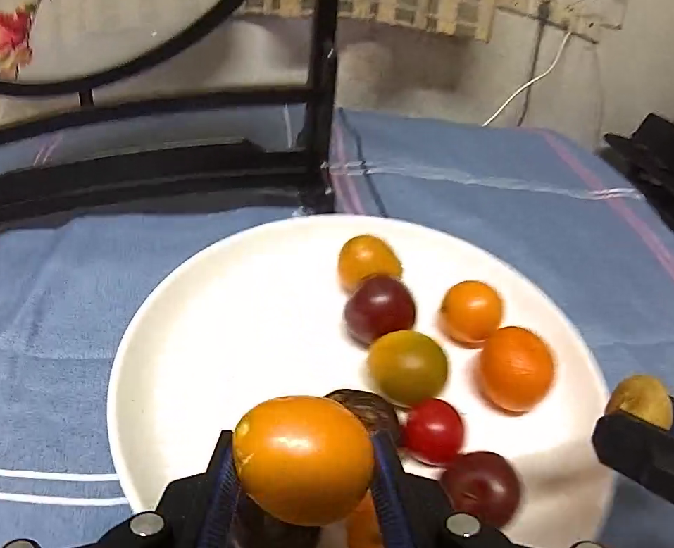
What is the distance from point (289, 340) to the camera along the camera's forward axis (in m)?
0.240

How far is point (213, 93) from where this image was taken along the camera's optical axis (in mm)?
280

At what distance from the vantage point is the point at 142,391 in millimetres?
182

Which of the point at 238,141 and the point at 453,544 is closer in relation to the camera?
the point at 453,544

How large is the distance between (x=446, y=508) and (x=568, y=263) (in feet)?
1.082

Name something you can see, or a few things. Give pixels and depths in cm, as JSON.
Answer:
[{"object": "white plate", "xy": [196, 324], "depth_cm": 22.8}]

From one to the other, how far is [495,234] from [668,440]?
291mm

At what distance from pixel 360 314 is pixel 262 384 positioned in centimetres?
6.3

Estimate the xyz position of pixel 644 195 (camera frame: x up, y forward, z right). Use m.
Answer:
(0.249, 0.965, 0.849)

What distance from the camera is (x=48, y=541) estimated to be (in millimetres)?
134

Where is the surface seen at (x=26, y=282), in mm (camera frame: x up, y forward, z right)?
(1, 254, -222)

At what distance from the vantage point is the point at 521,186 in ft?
1.485

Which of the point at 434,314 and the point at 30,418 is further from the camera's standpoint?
the point at 434,314

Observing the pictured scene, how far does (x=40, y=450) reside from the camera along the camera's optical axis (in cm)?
16.8

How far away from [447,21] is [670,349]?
76.8 cm

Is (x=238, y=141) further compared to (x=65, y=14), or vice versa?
(x=238, y=141)

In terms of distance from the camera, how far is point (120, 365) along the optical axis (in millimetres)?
179

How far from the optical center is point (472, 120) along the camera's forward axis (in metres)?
1.054
